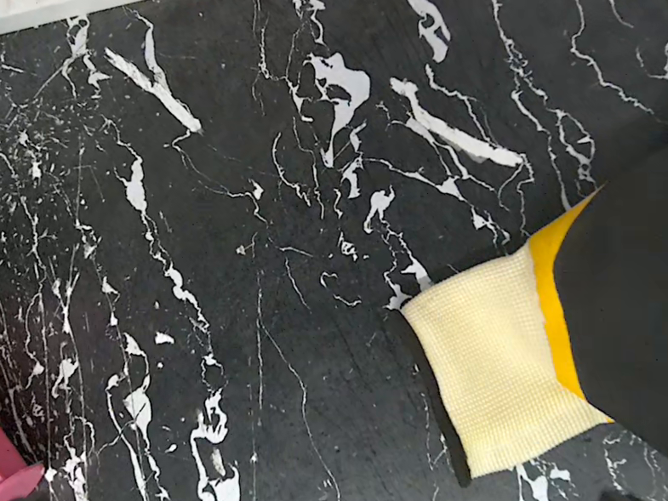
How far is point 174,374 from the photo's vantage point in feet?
0.98

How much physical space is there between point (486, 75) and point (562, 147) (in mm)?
48

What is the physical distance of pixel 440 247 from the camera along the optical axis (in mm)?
274

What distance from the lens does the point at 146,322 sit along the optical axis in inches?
12.07

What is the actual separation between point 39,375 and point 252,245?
0.14 meters

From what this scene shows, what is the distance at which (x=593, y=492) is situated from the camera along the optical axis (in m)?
0.25

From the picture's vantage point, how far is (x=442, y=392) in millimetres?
251

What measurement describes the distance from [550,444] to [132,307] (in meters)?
0.21

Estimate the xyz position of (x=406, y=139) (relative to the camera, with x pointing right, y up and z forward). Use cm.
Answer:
(3.5, 5.2, 28.2)

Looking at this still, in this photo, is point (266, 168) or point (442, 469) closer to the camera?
point (442, 469)

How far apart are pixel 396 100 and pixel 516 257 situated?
3.70 inches

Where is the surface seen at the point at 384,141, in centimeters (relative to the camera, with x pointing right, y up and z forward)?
(2.5, 5.2, 28.4)

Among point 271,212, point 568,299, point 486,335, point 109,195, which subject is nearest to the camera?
point 568,299

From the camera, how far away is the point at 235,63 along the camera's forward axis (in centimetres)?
30.8

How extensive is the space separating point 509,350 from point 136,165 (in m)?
0.21

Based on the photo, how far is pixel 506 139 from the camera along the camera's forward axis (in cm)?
27.0

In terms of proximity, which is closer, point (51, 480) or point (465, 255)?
point (465, 255)

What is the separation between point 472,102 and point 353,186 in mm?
70

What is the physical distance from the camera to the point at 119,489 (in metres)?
0.30

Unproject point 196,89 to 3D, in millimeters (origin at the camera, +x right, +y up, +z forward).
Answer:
(-77, 84, 312)

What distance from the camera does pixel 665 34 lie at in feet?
0.84

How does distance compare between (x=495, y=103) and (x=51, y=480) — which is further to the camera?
(x=51, y=480)

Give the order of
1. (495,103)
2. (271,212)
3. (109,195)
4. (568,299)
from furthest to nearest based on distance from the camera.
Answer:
(109,195) → (271,212) → (495,103) → (568,299)
